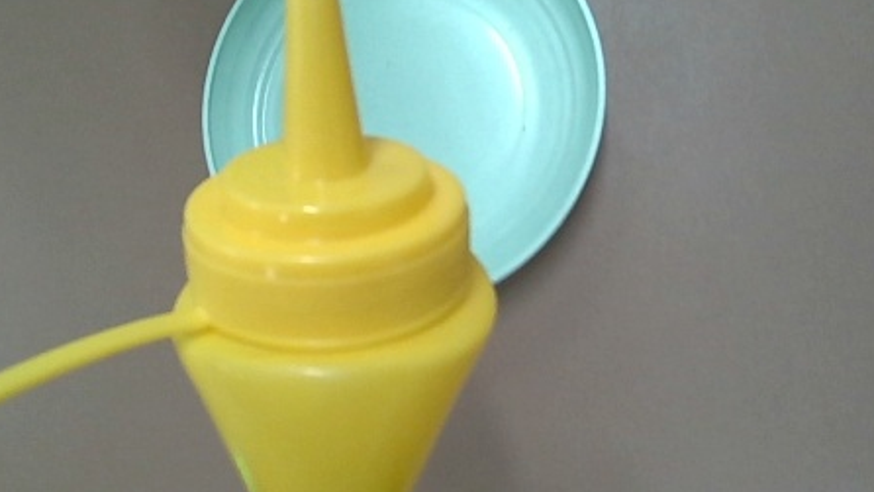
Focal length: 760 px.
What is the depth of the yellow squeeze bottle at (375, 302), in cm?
10.6
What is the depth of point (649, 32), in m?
0.356
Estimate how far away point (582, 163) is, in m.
0.334
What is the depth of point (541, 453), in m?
0.355
